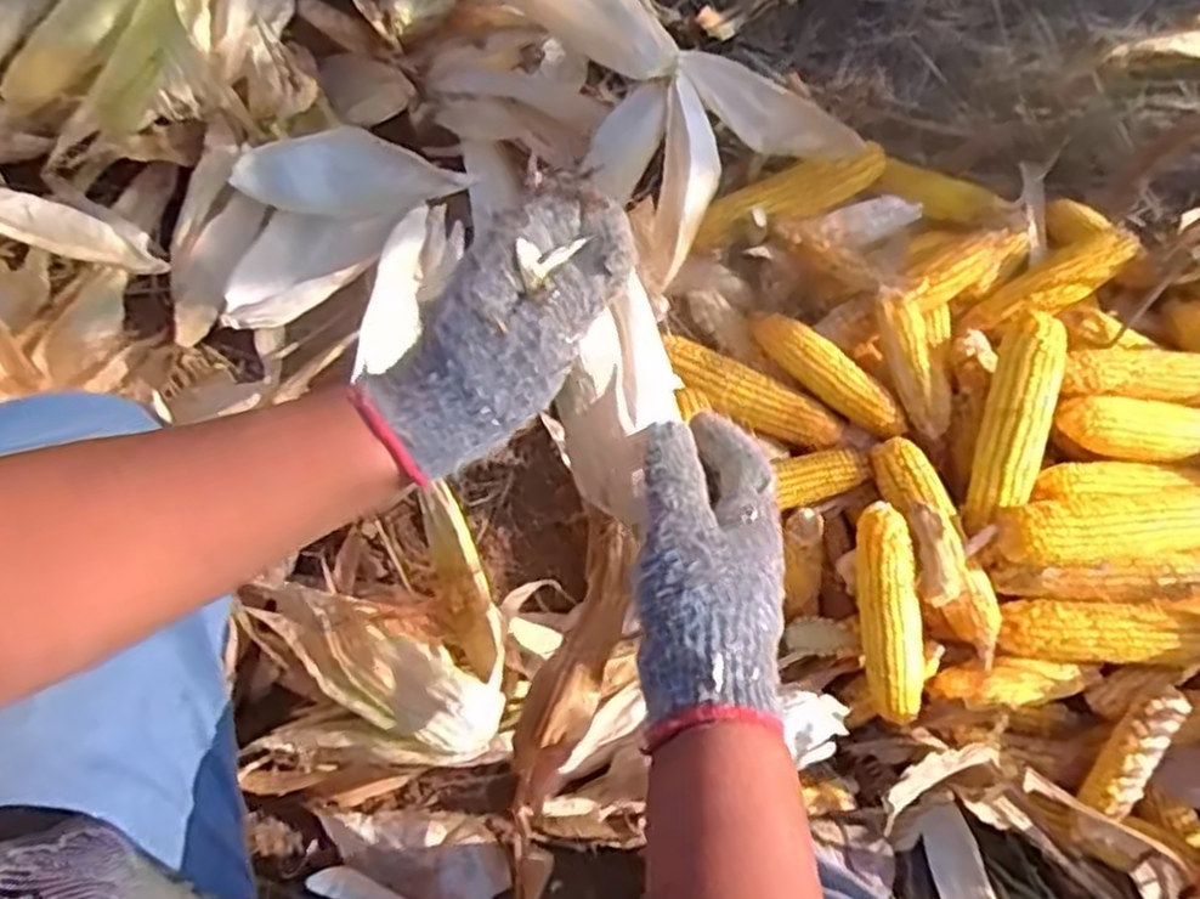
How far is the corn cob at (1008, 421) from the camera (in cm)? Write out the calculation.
Edges: (1038, 310), (982, 527)
True size ≈ 20.1 cm
Apparent size = √((1038 − 982)² + (527 − 310)²) = 224 px
Focal length ≈ 900 px
Depth = focal length × true size / apparent size = 900 × 20.1 / 224 = 80.8 cm
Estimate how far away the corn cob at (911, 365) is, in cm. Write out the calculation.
Edges: (897, 290), (915, 429)
True size ≈ 13.2 cm
Apparent size = √((915 − 897)² + (429 − 290)²) = 140 px
Depth = focal length × true size / apparent size = 900 × 13.2 / 140 = 84.9 cm
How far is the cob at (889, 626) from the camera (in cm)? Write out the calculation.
Edges: (875, 501), (900, 724)
True size ≈ 19.7 cm
Apparent size = √((900 − 875)² + (724 − 501)²) = 224 px
Depth = focal length × true size / apparent size = 900 × 19.7 / 224 = 79.2 cm
